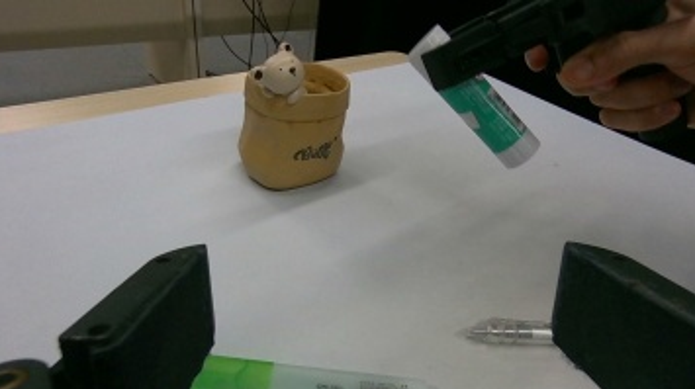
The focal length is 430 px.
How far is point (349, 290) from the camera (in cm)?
26.4
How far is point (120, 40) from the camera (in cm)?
148.6
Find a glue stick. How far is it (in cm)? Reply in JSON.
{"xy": [472, 98], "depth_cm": 24.9}
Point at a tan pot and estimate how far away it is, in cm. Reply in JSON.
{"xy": [290, 145], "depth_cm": 30.9}
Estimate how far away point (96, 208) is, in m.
0.290
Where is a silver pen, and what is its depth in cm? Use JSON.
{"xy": [498, 329], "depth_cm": 25.4}
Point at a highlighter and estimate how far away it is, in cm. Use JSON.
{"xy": [245, 386], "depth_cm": 19.2}
